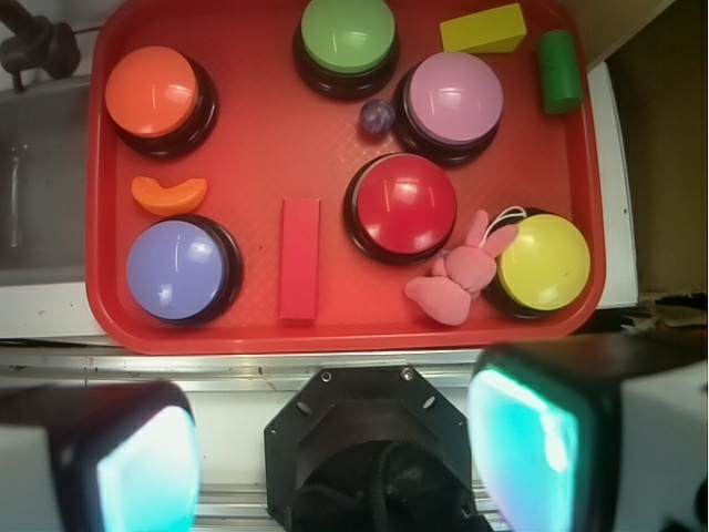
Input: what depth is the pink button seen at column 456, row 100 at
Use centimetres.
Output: Looks like 25.8 cm.
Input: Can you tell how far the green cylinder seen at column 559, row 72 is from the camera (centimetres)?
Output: Roughly 27.6 cm.
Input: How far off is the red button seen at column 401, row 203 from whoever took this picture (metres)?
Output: It's 0.260 m away.
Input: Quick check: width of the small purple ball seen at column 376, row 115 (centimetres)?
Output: Looks like 2.6 cm.
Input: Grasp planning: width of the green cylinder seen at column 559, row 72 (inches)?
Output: roughly 1.3 in
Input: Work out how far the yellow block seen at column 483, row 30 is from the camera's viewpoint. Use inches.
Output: Approximately 10.9 in.
